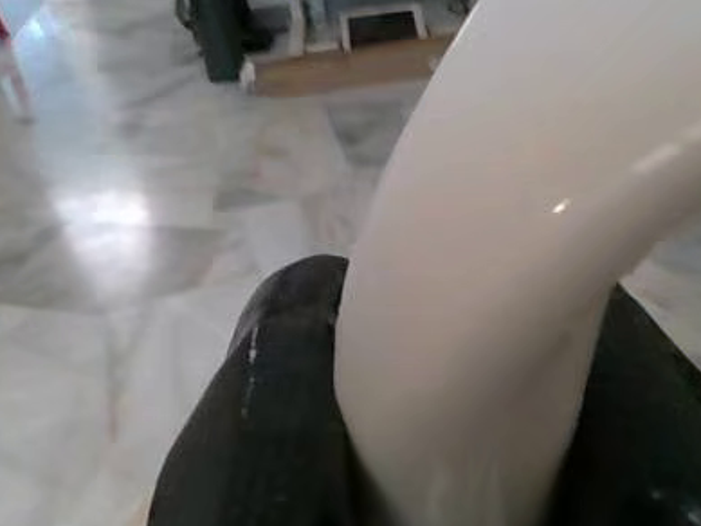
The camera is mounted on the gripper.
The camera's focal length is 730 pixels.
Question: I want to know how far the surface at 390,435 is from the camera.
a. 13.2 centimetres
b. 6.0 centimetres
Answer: b

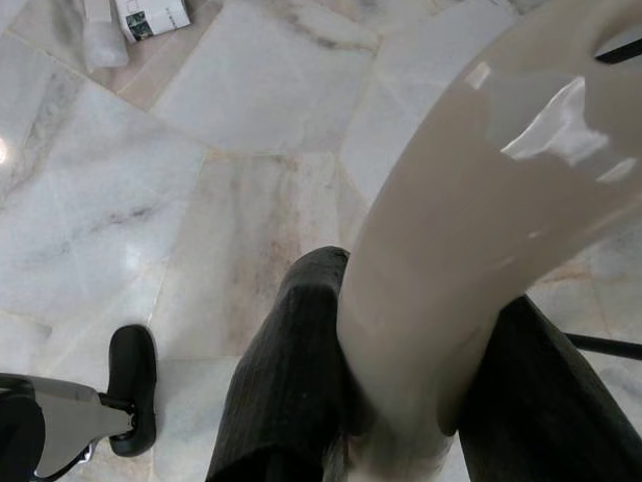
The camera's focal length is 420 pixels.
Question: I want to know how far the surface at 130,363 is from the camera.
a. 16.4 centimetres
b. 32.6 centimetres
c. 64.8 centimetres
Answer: c

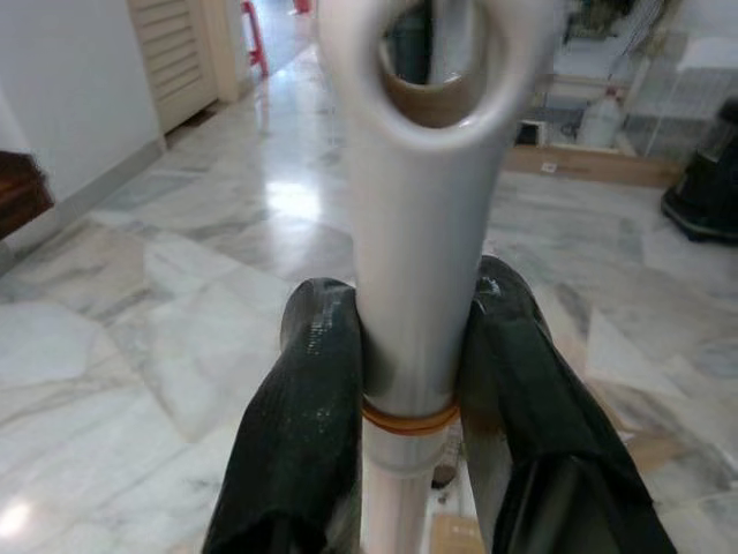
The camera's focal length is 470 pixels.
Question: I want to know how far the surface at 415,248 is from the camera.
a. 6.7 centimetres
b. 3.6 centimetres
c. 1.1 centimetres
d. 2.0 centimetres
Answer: a

